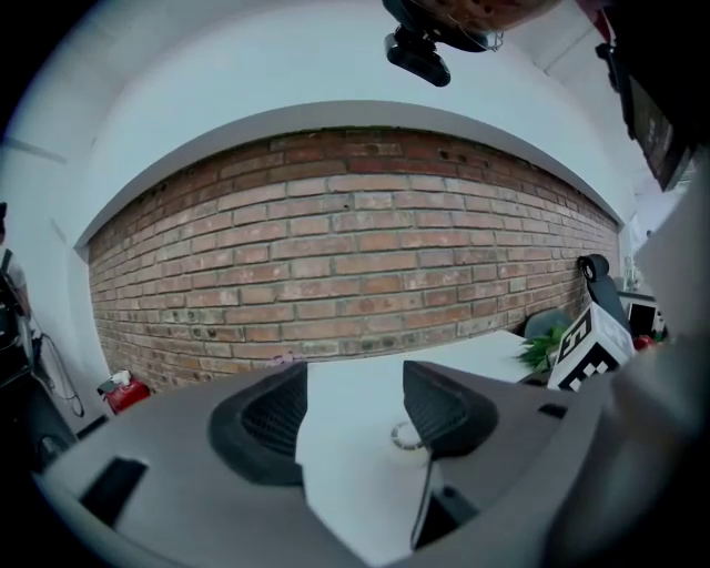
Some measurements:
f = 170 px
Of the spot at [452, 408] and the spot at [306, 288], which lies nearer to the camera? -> the spot at [452, 408]
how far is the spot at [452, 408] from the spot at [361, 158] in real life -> 0.558 m
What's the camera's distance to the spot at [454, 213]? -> 0.452 m
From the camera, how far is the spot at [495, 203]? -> 0.457 m
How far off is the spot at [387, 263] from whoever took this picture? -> 0.451 m
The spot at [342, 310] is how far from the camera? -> 0.453 m
